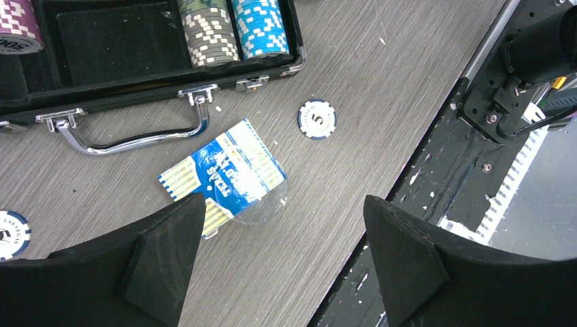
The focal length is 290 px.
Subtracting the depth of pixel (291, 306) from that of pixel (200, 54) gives -0.06 metres.
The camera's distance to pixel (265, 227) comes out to 0.28 metres.
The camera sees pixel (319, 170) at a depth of 0.30 metres.
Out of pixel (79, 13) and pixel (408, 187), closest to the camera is pixel (79, 13).
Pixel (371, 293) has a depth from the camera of 0.30 metres.
